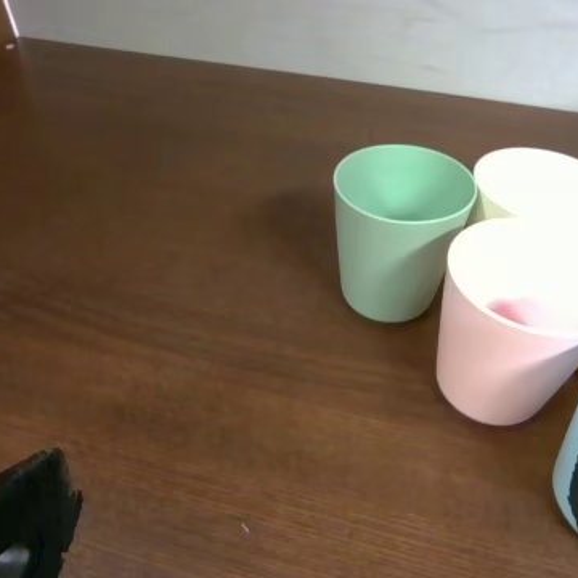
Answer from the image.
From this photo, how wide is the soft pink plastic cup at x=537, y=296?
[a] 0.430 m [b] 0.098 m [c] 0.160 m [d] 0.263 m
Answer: b
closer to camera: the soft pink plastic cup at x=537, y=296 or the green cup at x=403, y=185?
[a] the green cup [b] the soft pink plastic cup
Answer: b
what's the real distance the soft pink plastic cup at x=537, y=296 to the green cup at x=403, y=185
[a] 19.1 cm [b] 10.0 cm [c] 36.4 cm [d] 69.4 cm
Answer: b
